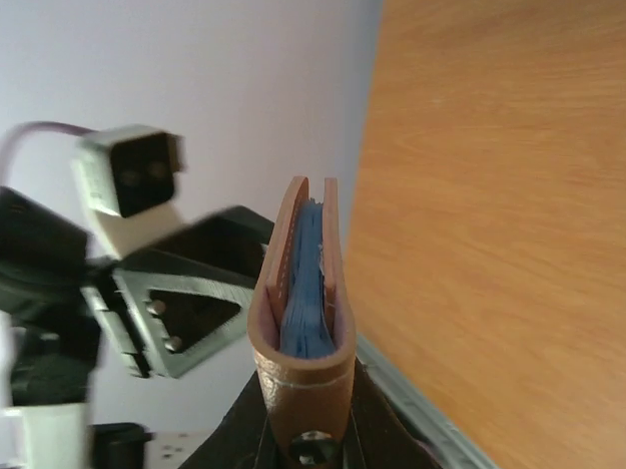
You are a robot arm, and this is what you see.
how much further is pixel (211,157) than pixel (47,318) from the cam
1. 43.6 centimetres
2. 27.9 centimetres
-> 1
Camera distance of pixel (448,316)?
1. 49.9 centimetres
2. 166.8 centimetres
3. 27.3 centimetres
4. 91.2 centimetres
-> 1
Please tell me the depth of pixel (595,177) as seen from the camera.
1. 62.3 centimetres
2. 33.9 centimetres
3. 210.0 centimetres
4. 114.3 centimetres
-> 2
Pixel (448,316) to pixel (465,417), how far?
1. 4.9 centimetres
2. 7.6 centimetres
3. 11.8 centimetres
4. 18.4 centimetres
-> 3
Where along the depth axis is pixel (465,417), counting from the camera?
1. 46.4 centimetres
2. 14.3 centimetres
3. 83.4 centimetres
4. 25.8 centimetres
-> 1
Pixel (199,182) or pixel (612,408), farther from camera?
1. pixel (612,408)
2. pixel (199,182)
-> 2
